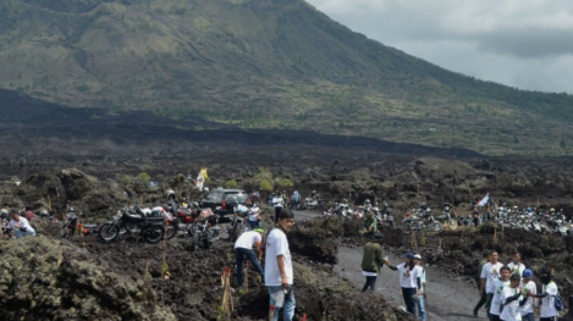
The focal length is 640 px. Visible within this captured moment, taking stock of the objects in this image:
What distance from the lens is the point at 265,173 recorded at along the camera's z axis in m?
50.8

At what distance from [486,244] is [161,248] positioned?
12.4 metres

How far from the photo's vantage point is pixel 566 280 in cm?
1756

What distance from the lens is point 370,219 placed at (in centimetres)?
2587

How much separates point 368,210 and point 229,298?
718 inches

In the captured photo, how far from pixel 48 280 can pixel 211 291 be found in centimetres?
586

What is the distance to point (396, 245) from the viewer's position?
24.5m

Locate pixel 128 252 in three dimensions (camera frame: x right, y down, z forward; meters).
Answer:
(-3.89, 2.27, 15.93)

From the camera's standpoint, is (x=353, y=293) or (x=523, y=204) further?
(x=523, y=204)

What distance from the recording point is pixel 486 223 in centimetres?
2711

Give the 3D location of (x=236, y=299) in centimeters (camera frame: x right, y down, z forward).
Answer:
(-83, 233, 1068)

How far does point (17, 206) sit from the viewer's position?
26687 mm

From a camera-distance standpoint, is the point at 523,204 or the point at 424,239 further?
the point at 523,204

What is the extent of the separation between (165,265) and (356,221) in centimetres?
1606

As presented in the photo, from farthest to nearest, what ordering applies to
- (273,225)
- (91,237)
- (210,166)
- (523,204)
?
1. (210,166)
2. (523,204)
3. (273,225)
4. (91,237)

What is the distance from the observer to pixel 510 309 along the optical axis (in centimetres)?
1070

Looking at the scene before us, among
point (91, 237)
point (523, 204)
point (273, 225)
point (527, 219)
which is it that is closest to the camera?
point (91, 237)

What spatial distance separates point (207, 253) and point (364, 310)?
19.4ft

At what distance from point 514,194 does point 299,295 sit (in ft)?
122

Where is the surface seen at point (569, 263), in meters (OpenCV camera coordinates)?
(9.31, 3.38, 20.47)

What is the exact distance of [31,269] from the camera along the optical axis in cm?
561

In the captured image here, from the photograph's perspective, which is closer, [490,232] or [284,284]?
[284,284]

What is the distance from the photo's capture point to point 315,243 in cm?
1885
